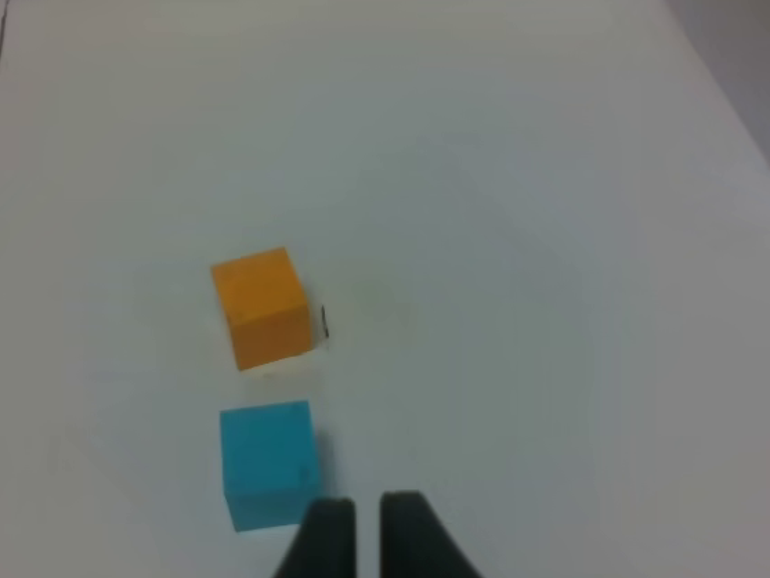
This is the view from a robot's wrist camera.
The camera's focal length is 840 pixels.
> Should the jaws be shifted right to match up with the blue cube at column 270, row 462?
No
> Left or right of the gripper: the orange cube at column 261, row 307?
Left, that's it.
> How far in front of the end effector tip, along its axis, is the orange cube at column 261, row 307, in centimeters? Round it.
Roughly 27cm.
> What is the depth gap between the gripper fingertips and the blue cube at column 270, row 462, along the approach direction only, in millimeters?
The blue cube at column 270, row 462: 204mm.
